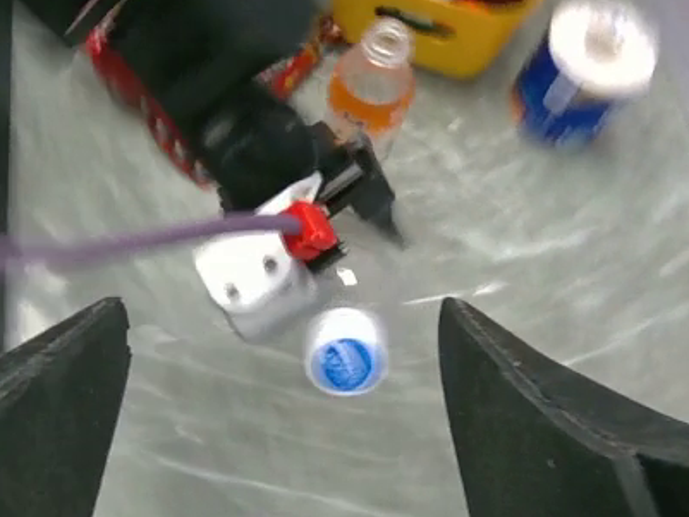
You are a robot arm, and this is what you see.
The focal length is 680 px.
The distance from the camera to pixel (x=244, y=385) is 56.1 cm.
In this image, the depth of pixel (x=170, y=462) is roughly 52.5 cm.
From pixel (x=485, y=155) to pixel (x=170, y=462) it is 42.6 cm.
